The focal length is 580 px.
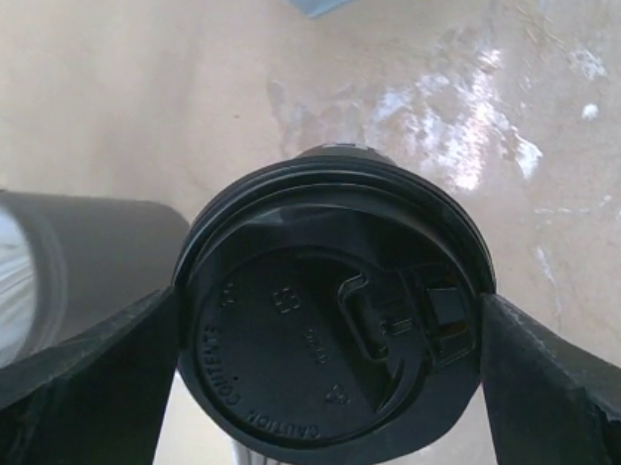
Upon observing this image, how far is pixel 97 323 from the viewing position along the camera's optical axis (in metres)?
0.37

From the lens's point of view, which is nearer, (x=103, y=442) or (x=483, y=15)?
(x=103, y=442)

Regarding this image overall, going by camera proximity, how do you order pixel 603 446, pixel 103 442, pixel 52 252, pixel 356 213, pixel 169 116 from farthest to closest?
pixel 169 116, pixel 52 252, pixel 356 213, pixel 103 442, pixel 603 446

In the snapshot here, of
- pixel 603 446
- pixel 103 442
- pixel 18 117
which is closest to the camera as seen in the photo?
pixel 603 446

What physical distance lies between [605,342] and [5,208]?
36.5 centimetres

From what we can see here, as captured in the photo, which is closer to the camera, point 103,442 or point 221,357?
point 103,442

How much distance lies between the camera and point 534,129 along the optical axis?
365 millimetres

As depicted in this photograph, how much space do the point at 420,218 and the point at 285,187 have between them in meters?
0.03

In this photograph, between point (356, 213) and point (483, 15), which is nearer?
point (356, 213)

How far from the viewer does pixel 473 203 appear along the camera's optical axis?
38.1 centimetres

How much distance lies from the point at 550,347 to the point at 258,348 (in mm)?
75

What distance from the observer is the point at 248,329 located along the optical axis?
0.487ft

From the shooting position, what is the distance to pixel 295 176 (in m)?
0.14

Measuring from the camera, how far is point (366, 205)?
0.445ft

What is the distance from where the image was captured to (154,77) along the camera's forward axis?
0.48 m

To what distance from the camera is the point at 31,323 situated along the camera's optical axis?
1.080ft

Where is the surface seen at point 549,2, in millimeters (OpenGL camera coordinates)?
(156, 151, -360)

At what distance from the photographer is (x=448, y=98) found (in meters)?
0.39

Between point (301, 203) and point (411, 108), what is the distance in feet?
0.93

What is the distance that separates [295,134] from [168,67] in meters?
0.13

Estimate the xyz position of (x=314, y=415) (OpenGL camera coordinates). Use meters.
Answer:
(0.001, -0.048, -0.155)

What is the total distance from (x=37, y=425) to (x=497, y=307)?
90 mm

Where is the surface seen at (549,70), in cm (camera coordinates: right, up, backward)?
(15.6, 10.6, -36.1)
